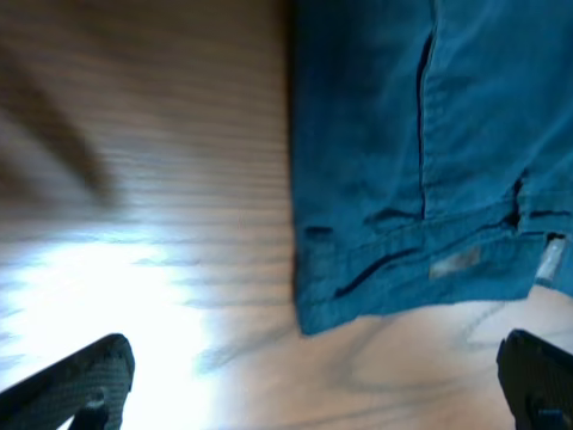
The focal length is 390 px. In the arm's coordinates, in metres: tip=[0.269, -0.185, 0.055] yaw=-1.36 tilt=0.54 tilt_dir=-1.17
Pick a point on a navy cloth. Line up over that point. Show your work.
Navy cloth: at (496, 112)
Going straight down, the gripper lands at: (226, 251)
Gap right in the picture ≈ 0.130 m
Gap up in the picture ≈ 0.047 m
Picture right, in the arm's axes = (cos(yaw), sin(yaw)) = (cos(-1.36), sin(-1.36)) = (0.209, -0.978)
Picture up, in the arm's axes = (-sin(yaw), cos(yaw)) = (0.978, 0.209)
Move = gap right × picture right + gap up × picture up = 0.130 × (0.209, -0.978) + 0.047 × (0.978, 0.209) = (0.073, -0.117) m
Goal = tip + move = (0.269, -0.185) + (0.073, -0.117) = (0.342, -0.302) m
Length of the move = √(0.073² + (-0.117)²) = 0.138 m
Lined up already (within 0.02 m)? 0.138 ≥ 0.02, so no
